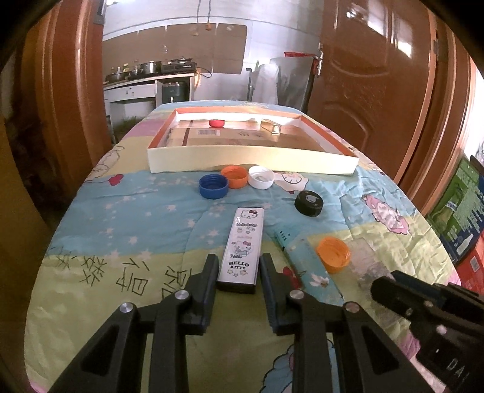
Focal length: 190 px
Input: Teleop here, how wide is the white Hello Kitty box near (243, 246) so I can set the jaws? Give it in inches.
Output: about 1.0 inches
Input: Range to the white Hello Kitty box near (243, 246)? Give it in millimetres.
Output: about 130 millimetres
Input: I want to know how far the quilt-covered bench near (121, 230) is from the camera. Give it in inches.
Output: about 5.5 inches
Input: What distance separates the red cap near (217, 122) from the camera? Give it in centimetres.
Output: about 32.0 centimetres
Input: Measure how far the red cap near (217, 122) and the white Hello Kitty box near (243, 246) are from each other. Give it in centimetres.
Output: about 27.3 centimetres
